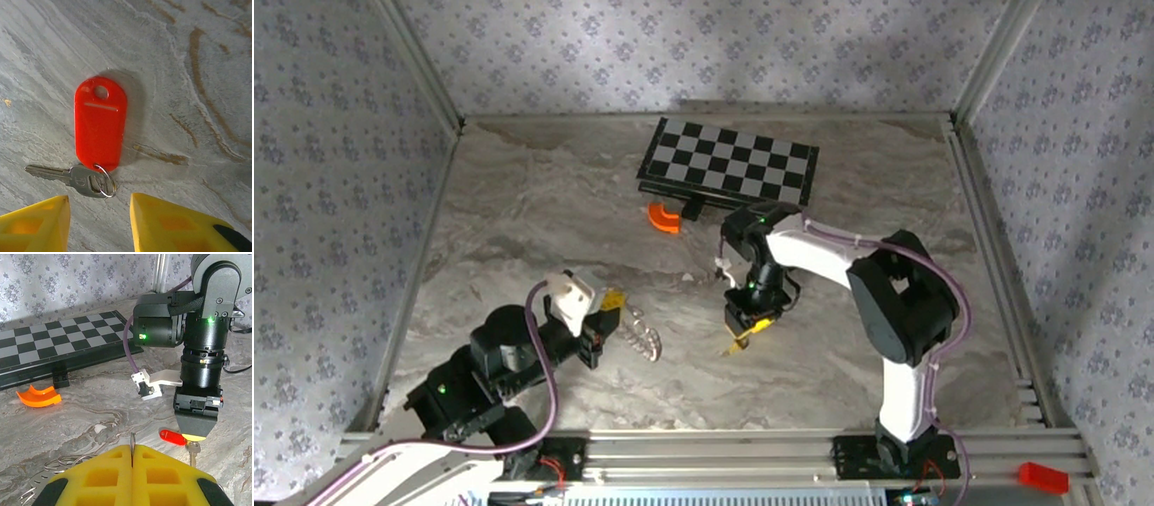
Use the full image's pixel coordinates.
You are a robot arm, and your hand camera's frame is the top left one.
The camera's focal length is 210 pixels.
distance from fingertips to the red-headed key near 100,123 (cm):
4
